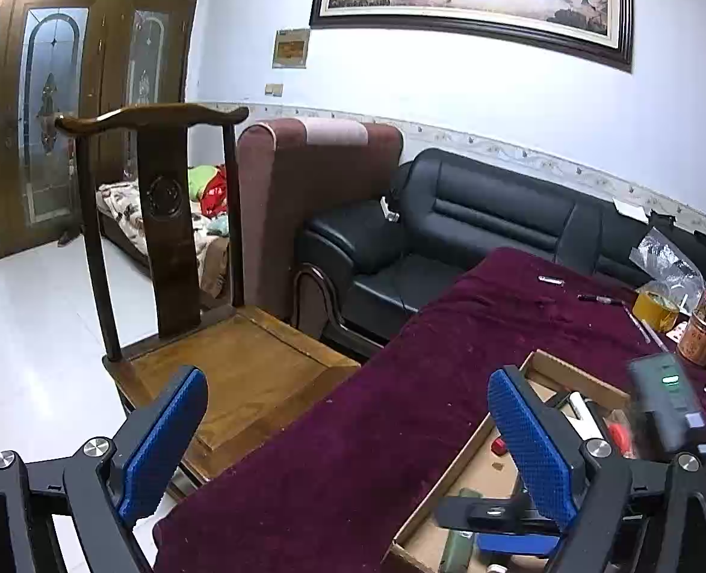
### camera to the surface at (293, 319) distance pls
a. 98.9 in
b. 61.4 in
b

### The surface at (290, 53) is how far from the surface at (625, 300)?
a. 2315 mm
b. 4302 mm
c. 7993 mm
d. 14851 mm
a

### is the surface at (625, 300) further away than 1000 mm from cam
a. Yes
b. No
b

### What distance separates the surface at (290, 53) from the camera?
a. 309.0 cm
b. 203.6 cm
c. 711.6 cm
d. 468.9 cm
b

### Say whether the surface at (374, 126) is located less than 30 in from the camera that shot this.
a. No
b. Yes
a

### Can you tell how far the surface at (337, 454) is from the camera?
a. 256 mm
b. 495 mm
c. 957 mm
a

